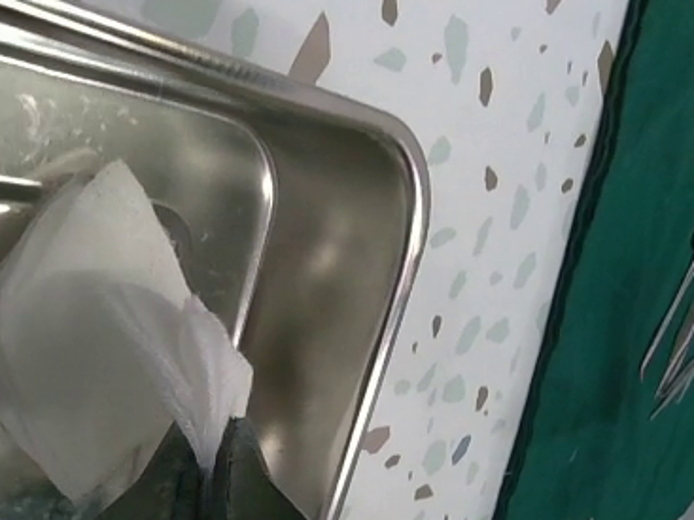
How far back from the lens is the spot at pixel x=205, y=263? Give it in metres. around 0.189 metres
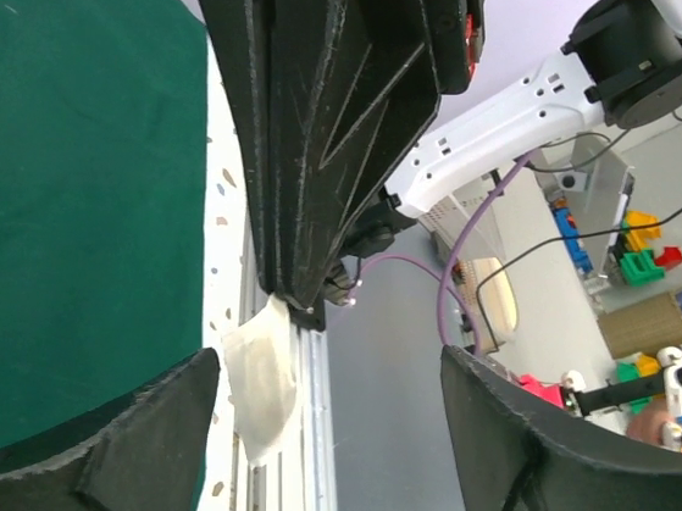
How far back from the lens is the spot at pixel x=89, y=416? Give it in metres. around 0.092 metres
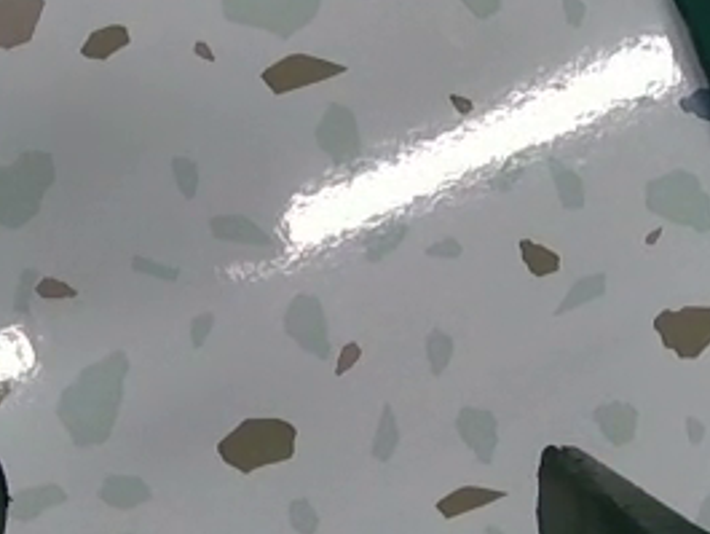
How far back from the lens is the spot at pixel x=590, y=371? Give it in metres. around 0.272 metres
